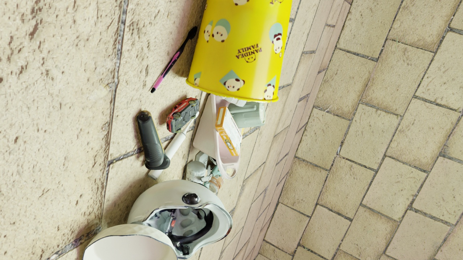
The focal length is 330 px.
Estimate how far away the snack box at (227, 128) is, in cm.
99.5
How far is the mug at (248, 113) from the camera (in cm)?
102.7
